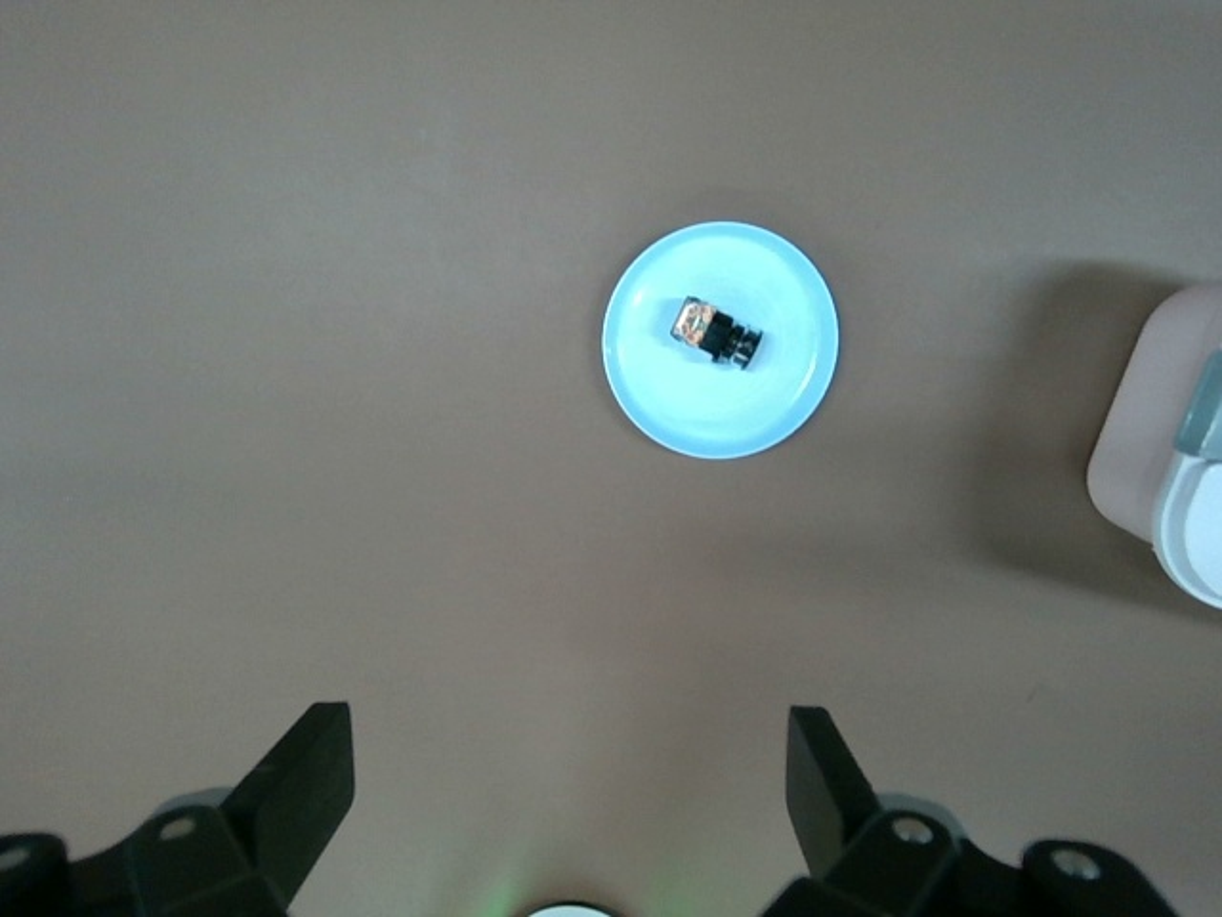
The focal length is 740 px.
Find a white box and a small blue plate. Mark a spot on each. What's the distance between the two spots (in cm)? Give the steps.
White box: pixel (1169, 449), depth ≈ 47.6 cm
Small blue plate: pixel (764, 398), depth ≈ 60.6 cm
Gap in the image plane ≈ 24.2 cm
Depth gap = 60.6 - 47.6 = 13.0 cm
Straight-line distance = √(gap in the image plane² + depth gap²) = √(24.2² + 13.0²) = 27.5 cm
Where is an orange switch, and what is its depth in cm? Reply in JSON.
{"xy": [715, 333], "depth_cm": 57.0}
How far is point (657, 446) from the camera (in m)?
0.626
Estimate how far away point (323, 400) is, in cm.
63.9
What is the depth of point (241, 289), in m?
0.627
